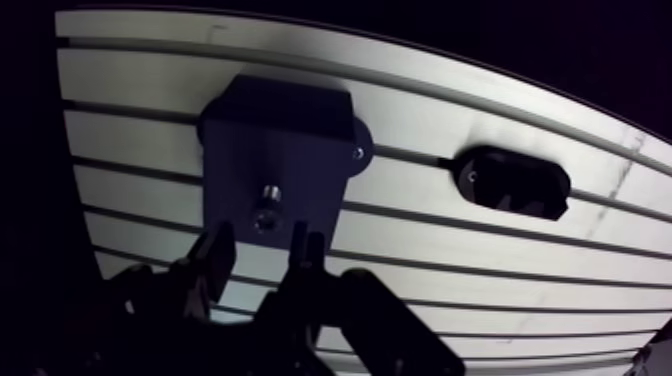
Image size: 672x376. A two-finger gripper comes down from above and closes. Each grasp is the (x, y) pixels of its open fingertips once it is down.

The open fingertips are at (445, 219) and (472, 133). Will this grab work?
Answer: No

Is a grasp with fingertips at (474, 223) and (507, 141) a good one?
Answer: Yes

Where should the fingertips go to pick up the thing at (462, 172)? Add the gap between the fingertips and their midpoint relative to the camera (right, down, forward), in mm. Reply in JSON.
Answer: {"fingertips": [[509, 217], [526, 143]], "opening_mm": 66, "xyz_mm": [140, -12, 264]}

